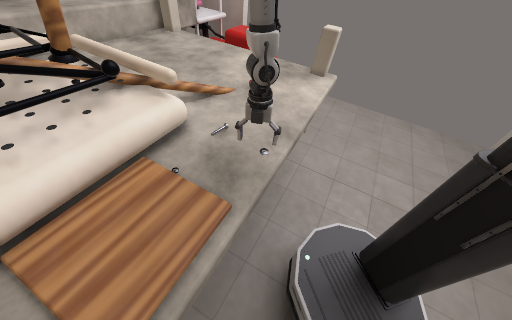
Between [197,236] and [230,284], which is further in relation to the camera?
[230,284]

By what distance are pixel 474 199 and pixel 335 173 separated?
119.3 cm

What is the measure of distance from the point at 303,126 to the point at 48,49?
2.964 ft

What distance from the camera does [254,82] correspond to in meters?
0.48

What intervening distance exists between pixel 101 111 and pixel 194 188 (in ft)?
1.17

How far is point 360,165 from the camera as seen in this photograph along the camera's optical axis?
179.7 cm

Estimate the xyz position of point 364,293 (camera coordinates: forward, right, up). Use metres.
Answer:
(0.867, 0.462, -0.569)

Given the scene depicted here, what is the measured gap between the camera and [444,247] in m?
0.59

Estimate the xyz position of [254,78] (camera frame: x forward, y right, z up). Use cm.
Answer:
(46.9, -0.3, 18.8)

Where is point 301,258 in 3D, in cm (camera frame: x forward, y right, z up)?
(94.4, 21.1, -45.7)

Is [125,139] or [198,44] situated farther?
[198,44]

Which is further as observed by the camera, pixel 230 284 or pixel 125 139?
pixel 230 284

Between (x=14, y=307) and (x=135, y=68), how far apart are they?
2.150 feet

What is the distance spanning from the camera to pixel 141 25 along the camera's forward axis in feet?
4.64

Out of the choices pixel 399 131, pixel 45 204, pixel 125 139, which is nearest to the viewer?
pixel 45 204

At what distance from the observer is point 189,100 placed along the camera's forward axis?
0.88 m

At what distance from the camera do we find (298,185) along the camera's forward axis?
1571 millimetres

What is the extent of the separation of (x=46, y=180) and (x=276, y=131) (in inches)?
21.29

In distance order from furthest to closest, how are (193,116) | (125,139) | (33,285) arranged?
1. (193,116)
2. (125,139)
3. (33,285)

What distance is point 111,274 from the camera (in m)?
0.39

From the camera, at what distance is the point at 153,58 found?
3.769ft

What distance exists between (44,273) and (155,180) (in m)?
0.26

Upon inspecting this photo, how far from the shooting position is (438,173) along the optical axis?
5.976ft
